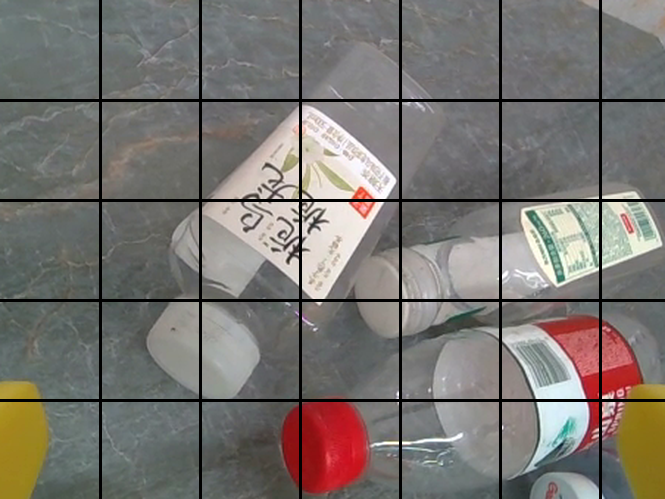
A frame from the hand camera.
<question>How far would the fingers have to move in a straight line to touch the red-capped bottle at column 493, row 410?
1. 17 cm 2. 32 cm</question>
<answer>1</answer>
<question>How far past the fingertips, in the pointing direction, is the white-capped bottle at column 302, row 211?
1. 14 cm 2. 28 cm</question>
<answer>1</answer>
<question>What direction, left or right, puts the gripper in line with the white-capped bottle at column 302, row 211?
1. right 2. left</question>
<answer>2</answer>
